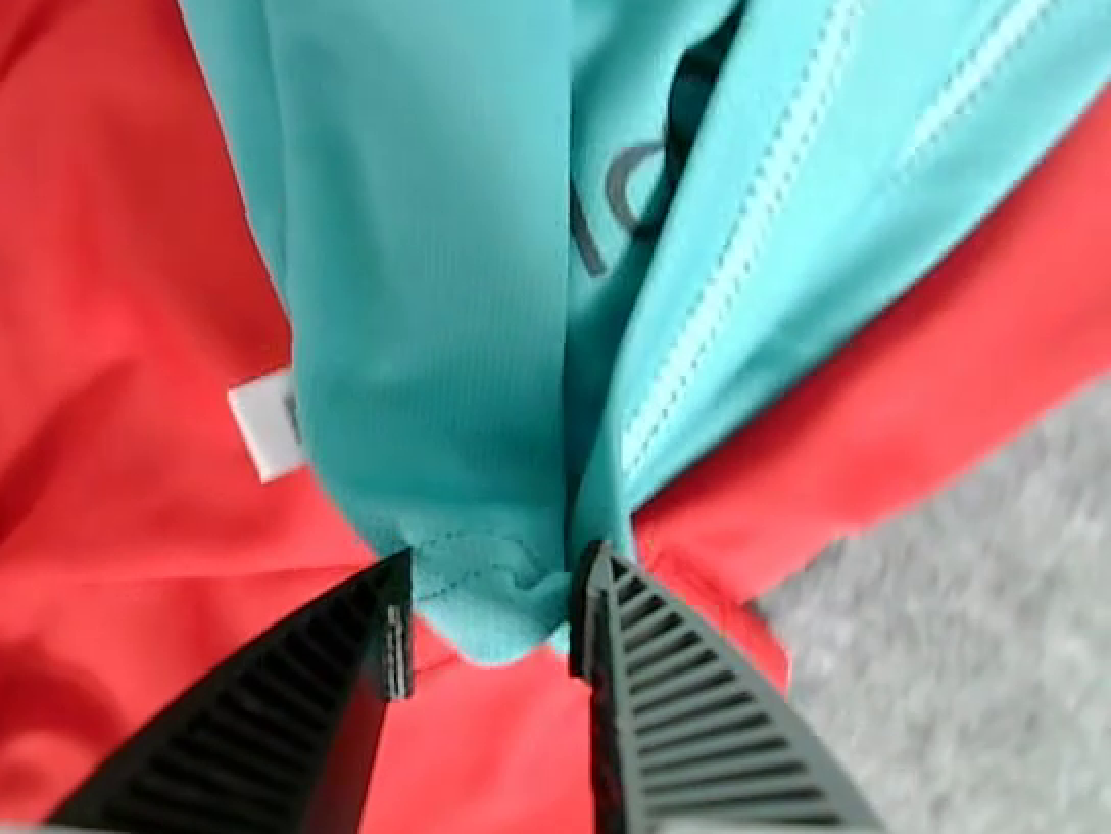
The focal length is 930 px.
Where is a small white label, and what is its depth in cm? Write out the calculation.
Pixel: (268, 428)
Opposite edges: (255, 379), (284, 475)
Size in the image = √((284 − 255)² + (475 − 379)²) = 100 px
Actual size ≈ 1.7 cm
Depth = focal length × actual size ÷ size in the image = 930 × 1.7 ÷ 100 = 15.8 cm
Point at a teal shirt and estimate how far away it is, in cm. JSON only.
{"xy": [438, 258], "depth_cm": 13.1}
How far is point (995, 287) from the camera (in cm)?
14.5
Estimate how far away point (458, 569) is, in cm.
14.0
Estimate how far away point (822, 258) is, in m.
0.141
